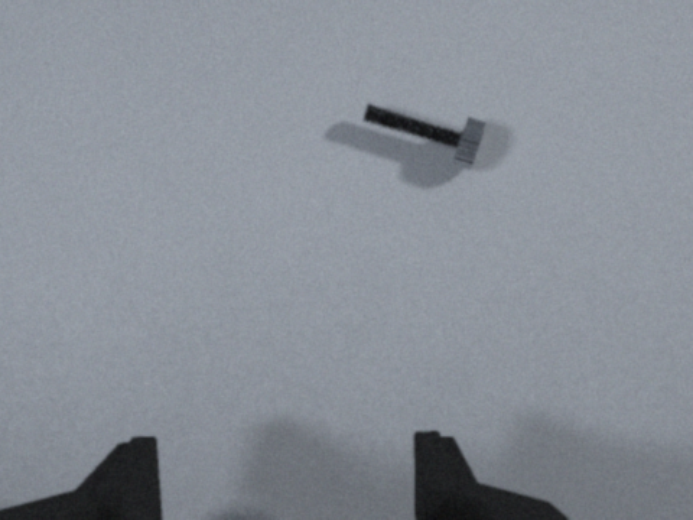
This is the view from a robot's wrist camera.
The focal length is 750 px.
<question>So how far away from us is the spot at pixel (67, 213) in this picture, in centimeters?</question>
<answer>The spot at pixel (67, 213) sits about 22 centimeters away.</answer>
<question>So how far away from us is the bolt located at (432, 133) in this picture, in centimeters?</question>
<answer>The bolt located at (432, 133) sits about 21 centimeters away.</answer>
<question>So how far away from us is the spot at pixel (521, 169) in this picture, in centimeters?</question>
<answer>The spot at pixel (521, 169) sits about 22 centimeters away.</answer>
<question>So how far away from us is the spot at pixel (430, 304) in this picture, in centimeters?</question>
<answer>The spot at pixel (430, 304) sits about 21 centimeters away.</answer>
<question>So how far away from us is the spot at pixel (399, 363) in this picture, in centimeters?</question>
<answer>The spot at pixel (399, 363) sits about 21 centimeters away.</answer>
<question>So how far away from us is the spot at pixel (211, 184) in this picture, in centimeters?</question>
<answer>The spot at pixel (211, 184) sits about 22 centimeters away.</answer>
